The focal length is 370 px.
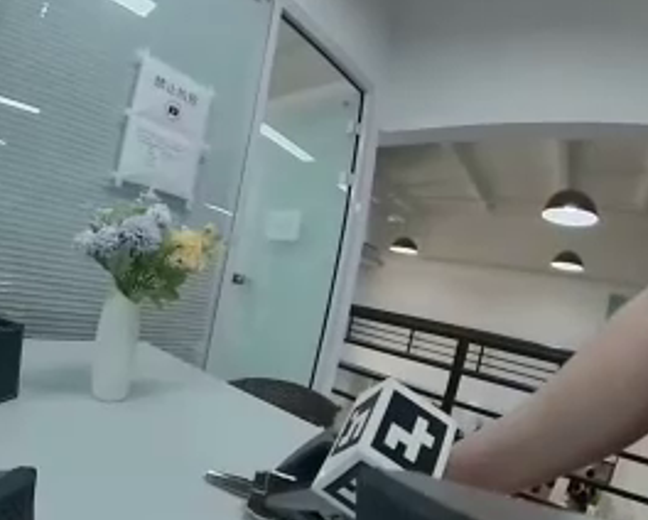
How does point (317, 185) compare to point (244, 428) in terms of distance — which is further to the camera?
point (317, 185)

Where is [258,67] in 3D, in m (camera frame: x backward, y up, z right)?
(-1.586, 0.869, -0.248)

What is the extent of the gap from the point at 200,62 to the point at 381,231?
3.267 m

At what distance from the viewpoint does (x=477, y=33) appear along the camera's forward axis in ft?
7.839

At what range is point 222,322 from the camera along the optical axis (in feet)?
4.919

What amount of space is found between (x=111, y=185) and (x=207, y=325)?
27.01 inches

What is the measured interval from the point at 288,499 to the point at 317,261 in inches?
75.06

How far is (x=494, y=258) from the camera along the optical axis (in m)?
3.807

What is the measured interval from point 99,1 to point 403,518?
1.453 m

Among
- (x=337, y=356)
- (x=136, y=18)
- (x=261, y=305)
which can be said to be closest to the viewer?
(x=136, y=18)

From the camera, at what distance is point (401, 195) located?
4258mm

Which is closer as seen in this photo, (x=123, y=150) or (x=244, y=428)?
(x=244, y=428)

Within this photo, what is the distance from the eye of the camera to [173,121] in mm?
1228

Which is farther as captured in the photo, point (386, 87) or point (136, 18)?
point (386, 87)

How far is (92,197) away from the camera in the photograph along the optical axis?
3.271 ft

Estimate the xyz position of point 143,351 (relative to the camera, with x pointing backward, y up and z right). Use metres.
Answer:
(-0.868, -0.242, -0.461)

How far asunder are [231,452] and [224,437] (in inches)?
1.74

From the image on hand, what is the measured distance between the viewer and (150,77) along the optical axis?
1.138 m

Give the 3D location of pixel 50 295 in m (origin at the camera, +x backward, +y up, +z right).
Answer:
(-0.896, -0.095, -0.801)

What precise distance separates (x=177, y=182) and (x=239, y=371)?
0.967m

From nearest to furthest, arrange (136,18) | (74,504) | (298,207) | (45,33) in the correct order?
(74,504), (45,33), (136,18), (298,207)

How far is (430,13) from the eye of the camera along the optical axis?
256.6cm

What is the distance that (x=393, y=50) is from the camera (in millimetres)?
2628
